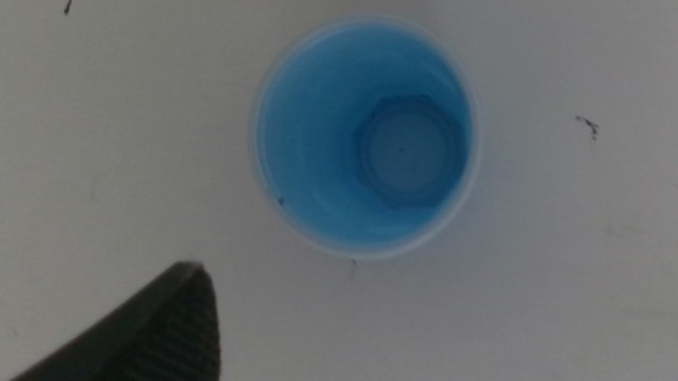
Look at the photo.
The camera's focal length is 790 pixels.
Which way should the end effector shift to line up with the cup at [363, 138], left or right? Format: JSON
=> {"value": "left"}
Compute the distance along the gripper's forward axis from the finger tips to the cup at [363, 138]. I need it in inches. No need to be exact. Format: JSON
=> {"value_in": 7}
